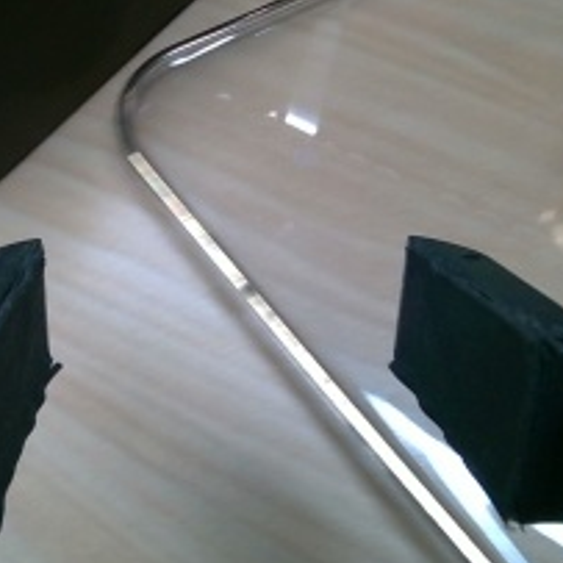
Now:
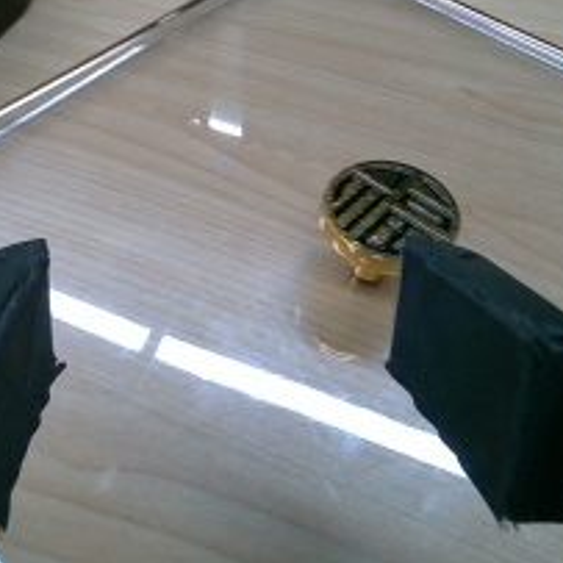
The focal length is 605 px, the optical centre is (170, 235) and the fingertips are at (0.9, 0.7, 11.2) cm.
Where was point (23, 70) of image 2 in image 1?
out of view
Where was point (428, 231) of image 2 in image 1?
out of view
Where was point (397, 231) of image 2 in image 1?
out of view
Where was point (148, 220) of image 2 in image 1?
[420, 110]
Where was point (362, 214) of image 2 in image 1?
out of view
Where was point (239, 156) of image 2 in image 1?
[502, 66]
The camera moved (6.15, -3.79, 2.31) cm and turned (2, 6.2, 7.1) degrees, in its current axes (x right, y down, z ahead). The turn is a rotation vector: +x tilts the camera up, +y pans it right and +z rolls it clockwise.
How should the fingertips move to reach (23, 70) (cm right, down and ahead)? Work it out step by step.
In image 1: out of view, so can't triangulate
Depth by eye ≈ 23.2 cm
Right of the camera = (x - centre x) × depth / focal length = (23 - 170) × 23.2 / 605 = -5.6 cm
Down from the camera = (y - centre y) × depth / focal length = (70 - 235) × 23.2 / 605 = -6.3 cm
From the fingertips = (right, down, depth) - fingertips = (-5.6, -6.3, 23.2) - (0.9, 0.7, 11.2) = (-6.5, -7.0, 12.0) cm
Between the fingers? no
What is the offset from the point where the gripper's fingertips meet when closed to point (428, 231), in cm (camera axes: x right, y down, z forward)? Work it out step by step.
In image 1: out of view, so can't triangulate
Depth by eye ≈ 14.3 cm
Right of the camera = (x - centre x) × depth / focal length = (428 - 170) × 14.3 / 605 = 6.1 cm
Down from the camera = (y - centre y) × depth / focal length = (231 - 235) × 14.3 / 605 = -0.1 cm
From the fingertips = (right, down, depth) - fingertips = (6.1, -0.1, 14.3) - (0.9, 0.7, 11.2) = (5.2, -0.8, 3.1) cm
Between the fingers? no
